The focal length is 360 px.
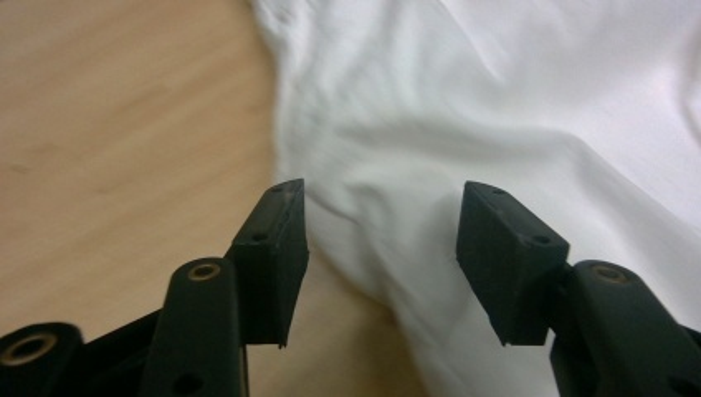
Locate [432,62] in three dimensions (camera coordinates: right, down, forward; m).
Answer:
(0.045, -0.073, 0.192)

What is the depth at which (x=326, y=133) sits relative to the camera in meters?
0.182

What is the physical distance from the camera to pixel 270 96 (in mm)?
205

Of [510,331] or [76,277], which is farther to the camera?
[76,277]

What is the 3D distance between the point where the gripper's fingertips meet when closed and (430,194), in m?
0.053

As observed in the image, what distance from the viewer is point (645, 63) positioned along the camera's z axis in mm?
175

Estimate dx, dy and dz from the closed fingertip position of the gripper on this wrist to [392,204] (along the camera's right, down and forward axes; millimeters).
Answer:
(8, -4, 44)

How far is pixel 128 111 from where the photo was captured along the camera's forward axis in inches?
8.48

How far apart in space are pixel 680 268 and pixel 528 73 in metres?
0.107

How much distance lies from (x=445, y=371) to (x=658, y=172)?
4.87 inches

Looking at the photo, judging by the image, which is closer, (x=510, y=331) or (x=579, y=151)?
(x=510, y=331)

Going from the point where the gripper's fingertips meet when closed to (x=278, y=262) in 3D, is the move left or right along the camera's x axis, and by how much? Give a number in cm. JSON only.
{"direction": "left", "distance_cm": 2.6}

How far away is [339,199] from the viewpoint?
165mm

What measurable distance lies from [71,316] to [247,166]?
0.343 ft

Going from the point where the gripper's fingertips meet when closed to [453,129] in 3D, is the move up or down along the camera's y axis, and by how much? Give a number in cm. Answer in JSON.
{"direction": "up", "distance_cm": 3.9}

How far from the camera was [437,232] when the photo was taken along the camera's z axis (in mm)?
144

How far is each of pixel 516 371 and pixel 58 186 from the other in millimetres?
238

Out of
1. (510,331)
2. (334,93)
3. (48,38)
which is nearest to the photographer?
(510,331)

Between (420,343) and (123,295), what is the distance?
5.28 inches

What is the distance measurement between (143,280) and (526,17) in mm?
242

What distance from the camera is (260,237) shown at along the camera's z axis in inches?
3.06

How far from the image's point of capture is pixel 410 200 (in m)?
0.156

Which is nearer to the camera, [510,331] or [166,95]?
[510,331]

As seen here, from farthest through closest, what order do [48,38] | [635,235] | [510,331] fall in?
1. [48,38]
2. [635,235]
3. [510,331]

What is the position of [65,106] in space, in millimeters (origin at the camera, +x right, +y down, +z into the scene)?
(-180, -58, 226)

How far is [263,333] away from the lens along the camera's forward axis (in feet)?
0.257

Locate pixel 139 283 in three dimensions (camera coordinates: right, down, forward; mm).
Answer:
(-97, 40, 164)
